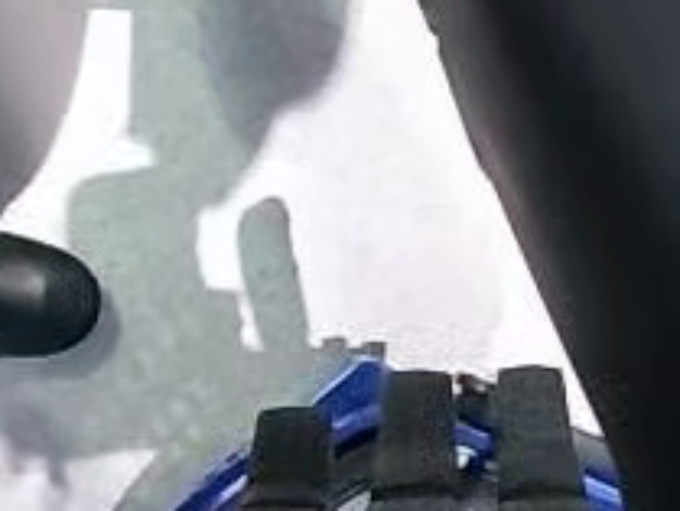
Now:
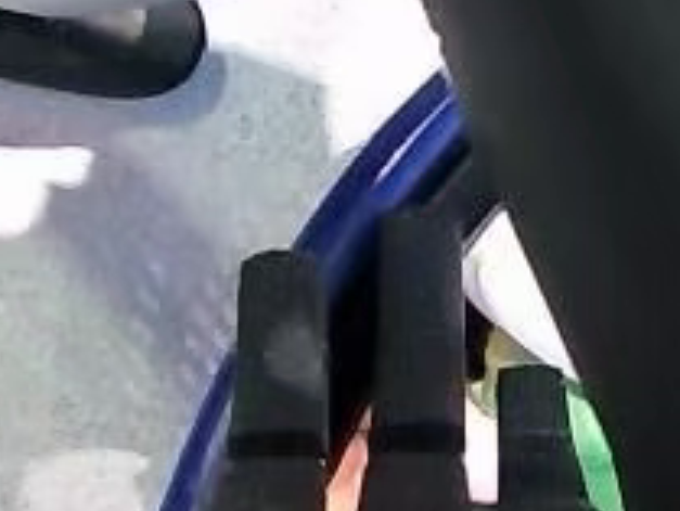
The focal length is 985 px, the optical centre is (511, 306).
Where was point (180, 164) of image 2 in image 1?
[69, 431]
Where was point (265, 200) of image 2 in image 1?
[143, 458]
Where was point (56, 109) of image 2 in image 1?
out of view
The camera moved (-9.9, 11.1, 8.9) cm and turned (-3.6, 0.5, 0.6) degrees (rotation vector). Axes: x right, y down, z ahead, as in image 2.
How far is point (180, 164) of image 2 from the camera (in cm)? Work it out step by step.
In image 1: (69, 431)
Lens distortion: small
Corrected for the turn = (69, 431) rotated by (3.6, -0.5, -0.6) degrees = (62, 374)
Disparity in y = 374 - 164 = 210 px
Pixels from centre = 374 - 306 = 68 px
Depth = (focal length * move down - pixels from centre * move ahead) / disparity = (985 * 11.1 - 68 * 8.9) / 210 = (10933.5 - 605.2) / 210 = 10328.3 / 210 = 49.2 cm
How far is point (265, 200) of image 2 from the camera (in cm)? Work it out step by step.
In image 1: (143, 458)
Lens distortion: small
Corrected for the turn = (143, 458) rotated by (3.6, -0.5, -0.6) degrees = (137, 399)
Disparity in y = 399 - 200 = 199 px
Pixels from centre = 399 - 306 = 93 px
Depth = (focal length * move down - pixels from centre * move ahead) / disparity = (985 * 11.1 - 93 * 8.9) / 199 = (10933.5 - 827.7) / 199 = 10105.8 / 199 = 50.8 cm
